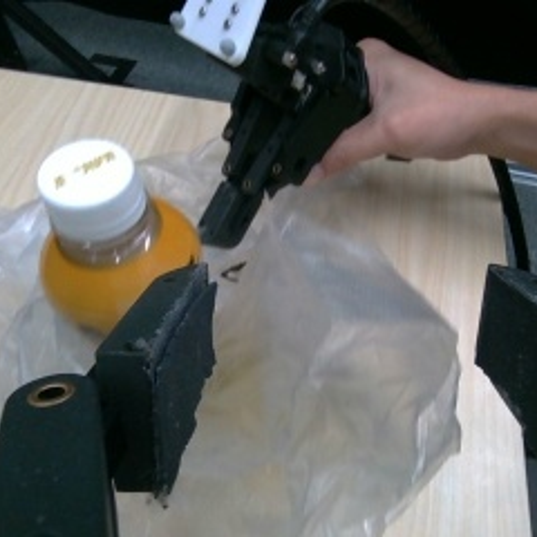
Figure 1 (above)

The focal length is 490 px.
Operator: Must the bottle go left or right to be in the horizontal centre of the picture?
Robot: right
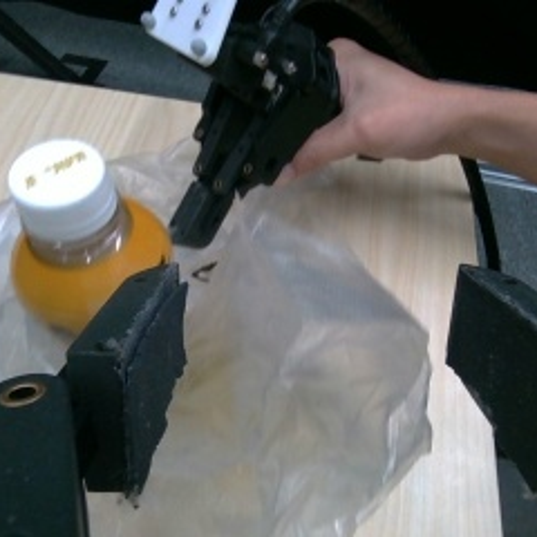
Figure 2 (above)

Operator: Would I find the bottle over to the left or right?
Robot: left
